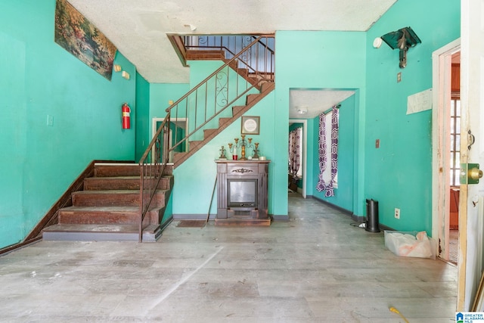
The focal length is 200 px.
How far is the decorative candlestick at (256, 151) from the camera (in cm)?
369.5
